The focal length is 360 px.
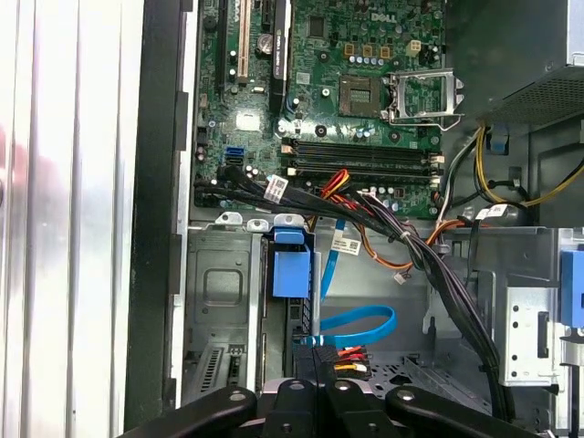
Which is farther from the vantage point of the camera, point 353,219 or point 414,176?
point 414,176

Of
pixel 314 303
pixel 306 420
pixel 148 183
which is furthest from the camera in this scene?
pixel 314 303

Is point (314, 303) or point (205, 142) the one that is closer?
point (314, 303)

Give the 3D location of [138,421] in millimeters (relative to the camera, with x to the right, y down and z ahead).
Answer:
(-77, 100, 181)

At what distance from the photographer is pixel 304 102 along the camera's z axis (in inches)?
13.99

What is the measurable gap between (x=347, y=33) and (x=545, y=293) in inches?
11.45

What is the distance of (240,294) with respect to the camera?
0.358 metres

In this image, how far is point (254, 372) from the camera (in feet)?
0.684

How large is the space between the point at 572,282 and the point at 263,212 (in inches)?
9.59

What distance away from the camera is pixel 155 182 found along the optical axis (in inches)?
7.31

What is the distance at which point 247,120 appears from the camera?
348 mm

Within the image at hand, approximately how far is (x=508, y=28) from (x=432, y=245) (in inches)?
7.49

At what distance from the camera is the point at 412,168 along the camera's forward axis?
357 millimetres

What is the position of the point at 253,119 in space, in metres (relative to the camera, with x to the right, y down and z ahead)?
(-0.035, -0.099, 0.349)

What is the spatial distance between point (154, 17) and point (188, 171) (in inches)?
3.20

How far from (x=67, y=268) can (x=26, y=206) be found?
2.77 inches

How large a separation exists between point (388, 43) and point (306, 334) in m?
0.304

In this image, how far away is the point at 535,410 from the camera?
0.235 meters

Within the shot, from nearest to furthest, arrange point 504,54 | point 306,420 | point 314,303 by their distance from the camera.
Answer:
1. point 306,420
2. point 314,303
3. point 504,54

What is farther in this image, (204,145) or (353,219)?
(204,145)

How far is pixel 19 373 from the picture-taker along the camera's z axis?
33.8 cm

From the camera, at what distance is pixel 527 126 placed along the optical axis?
1.167 feet

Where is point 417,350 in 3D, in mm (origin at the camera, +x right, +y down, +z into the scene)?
(134, 134, 377)
